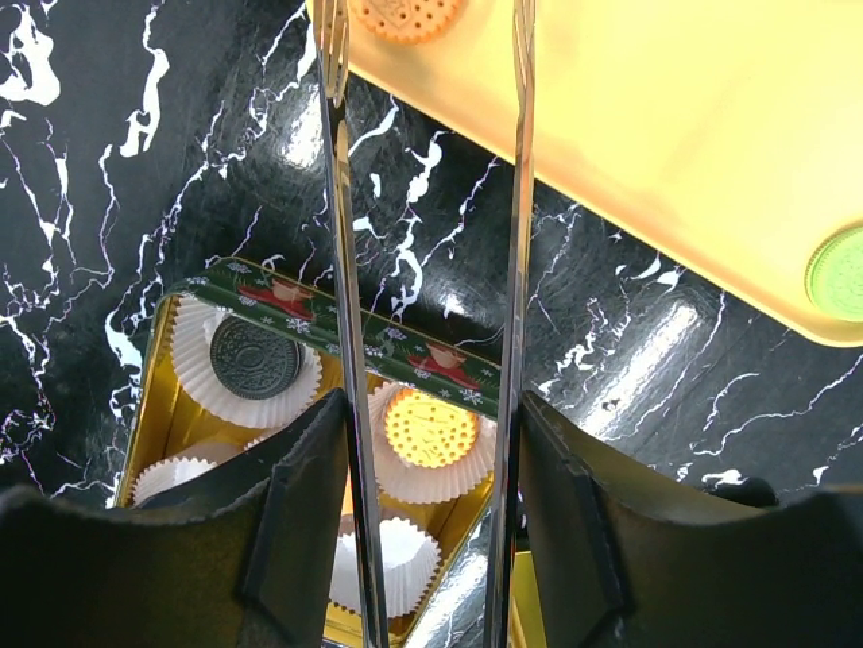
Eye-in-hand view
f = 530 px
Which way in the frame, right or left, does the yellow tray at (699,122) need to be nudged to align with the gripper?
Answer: left
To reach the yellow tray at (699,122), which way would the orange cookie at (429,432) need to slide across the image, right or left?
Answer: right
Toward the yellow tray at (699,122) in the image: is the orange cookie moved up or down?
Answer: up
